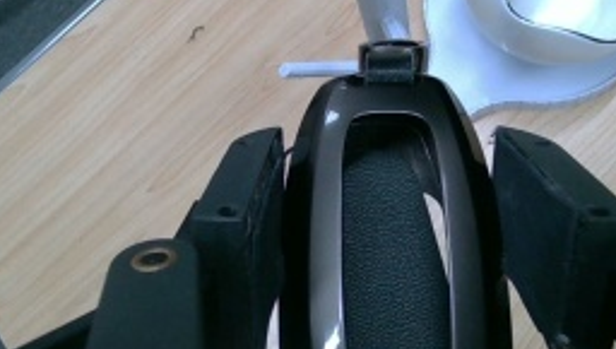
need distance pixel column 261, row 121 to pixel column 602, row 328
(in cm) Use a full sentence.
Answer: The vector from pixel column 261, row 121 to pixel column 602, row 328 has a length of 36.3 cm.
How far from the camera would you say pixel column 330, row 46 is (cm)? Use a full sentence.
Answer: From where the picture was taken, pixel column 330, row 46 is about 42.6 cm away.
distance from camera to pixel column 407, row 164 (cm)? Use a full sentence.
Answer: The camera is separated from pixel column 407, row 164 by 10.8 cm.
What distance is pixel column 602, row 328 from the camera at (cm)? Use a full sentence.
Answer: Pixel column 602, row 328 lies at roughly 7.6 cm from the camera.
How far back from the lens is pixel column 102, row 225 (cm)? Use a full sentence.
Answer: As far as I can tell, pixel column 102, row 225 is 43.5 cm from the camera.
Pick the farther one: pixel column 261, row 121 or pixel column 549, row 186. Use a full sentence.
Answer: Comparing pixel column 549, row 186 and pixel column 261, row 121, the more distant object is pixel column 261, row 121.
